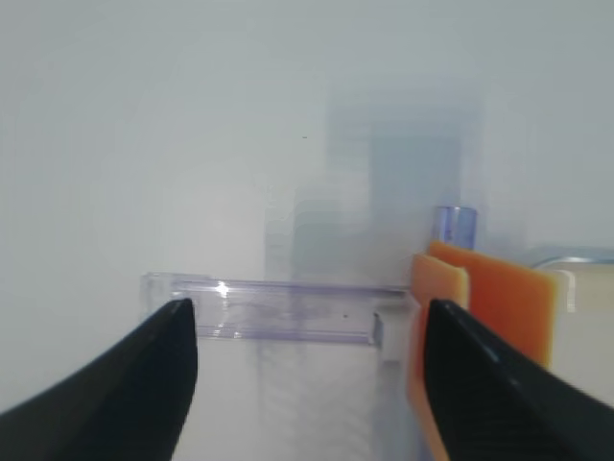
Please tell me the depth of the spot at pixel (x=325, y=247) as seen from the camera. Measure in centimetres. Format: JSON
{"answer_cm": 27.7}
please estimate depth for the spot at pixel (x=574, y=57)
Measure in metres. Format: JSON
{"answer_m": 0.267}
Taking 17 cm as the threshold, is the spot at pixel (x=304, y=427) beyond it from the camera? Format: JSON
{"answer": true}
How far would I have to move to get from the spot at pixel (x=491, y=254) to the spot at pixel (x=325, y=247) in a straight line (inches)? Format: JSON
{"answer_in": 3.8}
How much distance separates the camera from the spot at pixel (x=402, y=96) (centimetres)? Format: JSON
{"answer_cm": 27.1}
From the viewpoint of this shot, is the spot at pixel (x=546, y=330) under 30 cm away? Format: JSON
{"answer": true}
